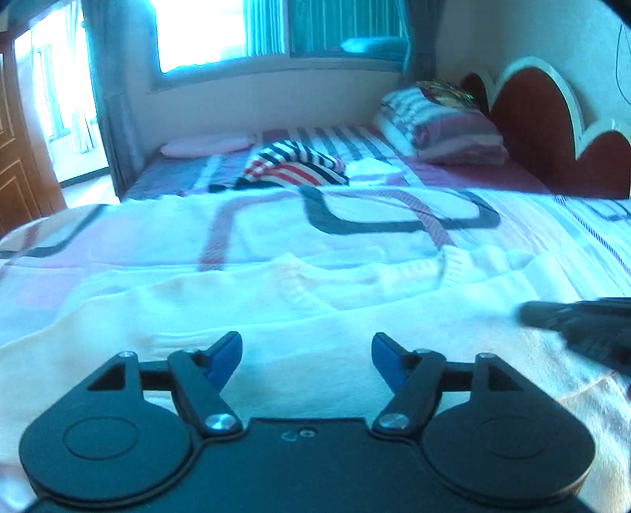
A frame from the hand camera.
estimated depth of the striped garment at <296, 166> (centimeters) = 76.5
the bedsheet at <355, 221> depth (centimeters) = 31.1
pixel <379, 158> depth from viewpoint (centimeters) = 121.9
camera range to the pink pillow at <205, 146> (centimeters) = 138.4
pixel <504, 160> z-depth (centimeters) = 113.7
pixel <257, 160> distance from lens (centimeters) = 84.4
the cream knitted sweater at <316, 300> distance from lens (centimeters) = 22.1
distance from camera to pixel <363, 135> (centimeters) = 150.0
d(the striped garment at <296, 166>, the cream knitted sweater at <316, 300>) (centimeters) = 62.3
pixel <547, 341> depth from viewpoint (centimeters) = 17.5
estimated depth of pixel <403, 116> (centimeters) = 129.6
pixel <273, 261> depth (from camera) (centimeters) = 24.8
